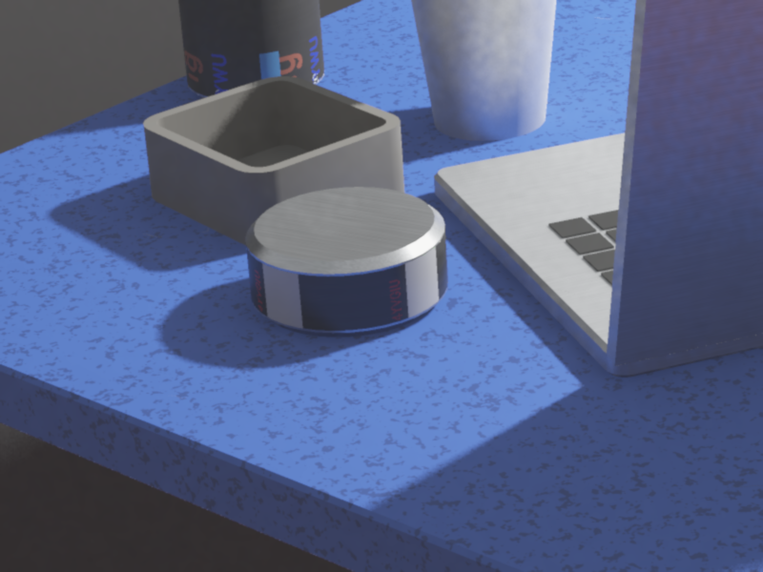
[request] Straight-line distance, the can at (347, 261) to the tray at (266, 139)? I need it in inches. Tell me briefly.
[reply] They're about 8.4 inches apart.
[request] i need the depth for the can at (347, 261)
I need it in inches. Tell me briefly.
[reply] 37.0 inches or so.
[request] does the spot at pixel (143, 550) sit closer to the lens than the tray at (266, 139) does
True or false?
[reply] False
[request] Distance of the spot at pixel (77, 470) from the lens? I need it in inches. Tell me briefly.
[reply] Maybe 65.9 inches.
